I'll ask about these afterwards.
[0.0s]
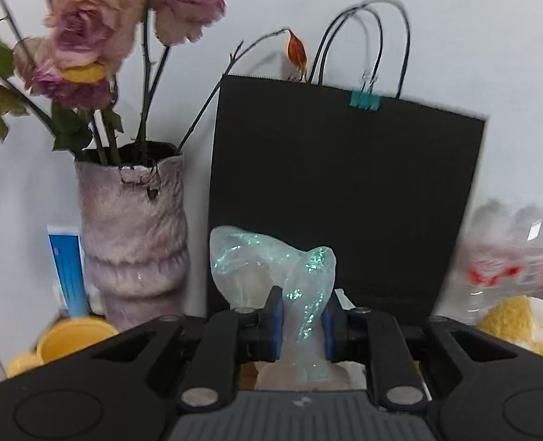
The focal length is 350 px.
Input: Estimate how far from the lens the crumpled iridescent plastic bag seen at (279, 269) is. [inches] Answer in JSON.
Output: {"estimate_in": 5.7}
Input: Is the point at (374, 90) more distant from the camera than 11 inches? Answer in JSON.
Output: {"estimate": true}
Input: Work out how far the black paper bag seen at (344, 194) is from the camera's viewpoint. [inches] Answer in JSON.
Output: {"estimate_in": 12.6}
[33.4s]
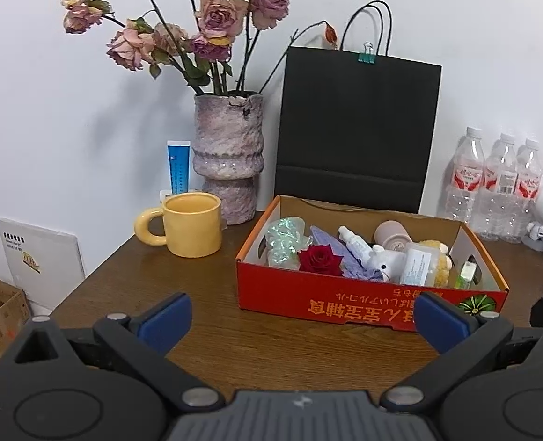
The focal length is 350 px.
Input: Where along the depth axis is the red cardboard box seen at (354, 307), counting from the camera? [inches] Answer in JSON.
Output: {"estimate_in": 15.4}
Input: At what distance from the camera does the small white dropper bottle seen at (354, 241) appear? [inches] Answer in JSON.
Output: {"estimate_in": 21.5}
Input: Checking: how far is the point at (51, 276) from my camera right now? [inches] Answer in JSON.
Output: {"estimate_in": 39.1}
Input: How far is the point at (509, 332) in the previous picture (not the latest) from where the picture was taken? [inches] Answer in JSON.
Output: {"estimate_in": 6.7}
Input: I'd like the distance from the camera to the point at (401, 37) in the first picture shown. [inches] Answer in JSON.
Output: {"estimate_in": 14.4}
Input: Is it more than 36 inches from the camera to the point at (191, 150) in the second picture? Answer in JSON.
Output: {"estimate": false}
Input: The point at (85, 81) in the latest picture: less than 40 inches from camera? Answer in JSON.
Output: {"estimate": true}
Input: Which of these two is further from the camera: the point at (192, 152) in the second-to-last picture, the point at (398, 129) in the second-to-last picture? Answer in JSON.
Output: {"estimate": "point at (192, 152) in the second-to-last picture"}
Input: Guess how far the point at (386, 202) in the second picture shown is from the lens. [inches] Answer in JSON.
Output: {"estimate_in": 22.7}
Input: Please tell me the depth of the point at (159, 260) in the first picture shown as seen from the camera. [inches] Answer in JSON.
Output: {"estimate_in": 14.5}
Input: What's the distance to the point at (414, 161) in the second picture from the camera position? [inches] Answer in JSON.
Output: {"estimate_in": 21.3}
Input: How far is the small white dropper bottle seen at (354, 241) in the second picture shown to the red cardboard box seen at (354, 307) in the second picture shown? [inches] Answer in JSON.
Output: {"estimate_in": 6.8}
